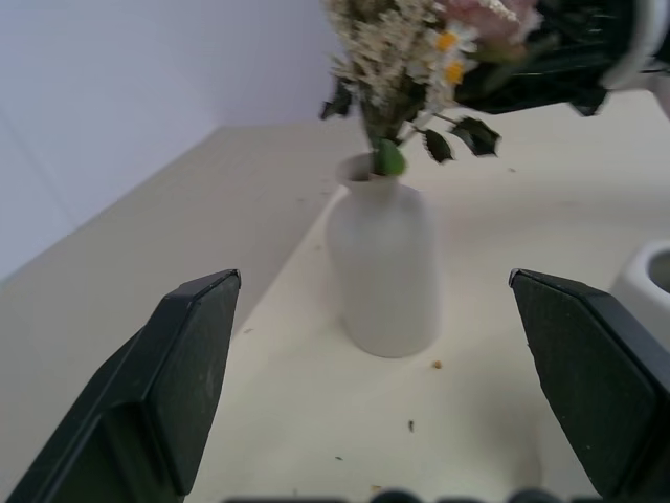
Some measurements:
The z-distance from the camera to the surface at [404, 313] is 280 mm.
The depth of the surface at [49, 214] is 559 mm.
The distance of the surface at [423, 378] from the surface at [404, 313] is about 52 mm.
